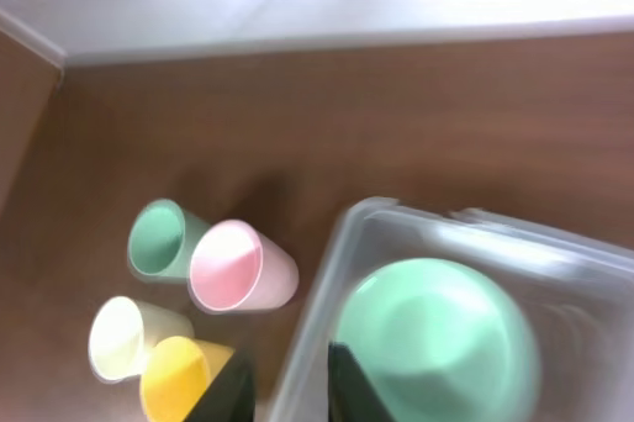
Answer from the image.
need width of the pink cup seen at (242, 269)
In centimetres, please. 10 cm
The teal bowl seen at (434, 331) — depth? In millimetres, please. 282 mm
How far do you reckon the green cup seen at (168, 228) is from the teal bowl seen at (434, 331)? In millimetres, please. 274 mm
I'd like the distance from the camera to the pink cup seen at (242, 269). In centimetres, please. 38 cm
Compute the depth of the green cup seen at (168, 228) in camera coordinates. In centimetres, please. 42 cm
